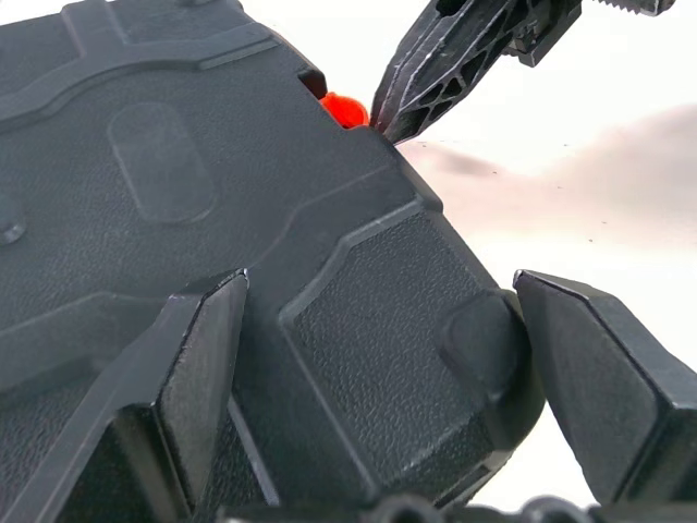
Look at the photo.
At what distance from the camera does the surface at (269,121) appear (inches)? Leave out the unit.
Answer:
5.4
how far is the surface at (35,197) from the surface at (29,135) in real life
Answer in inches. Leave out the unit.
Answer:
1.0
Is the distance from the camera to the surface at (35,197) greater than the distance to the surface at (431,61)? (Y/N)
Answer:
N
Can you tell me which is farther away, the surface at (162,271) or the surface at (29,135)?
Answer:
surface at (29,135)
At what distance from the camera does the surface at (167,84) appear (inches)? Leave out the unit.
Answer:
5.5
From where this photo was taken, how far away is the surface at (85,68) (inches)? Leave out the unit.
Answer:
5.6
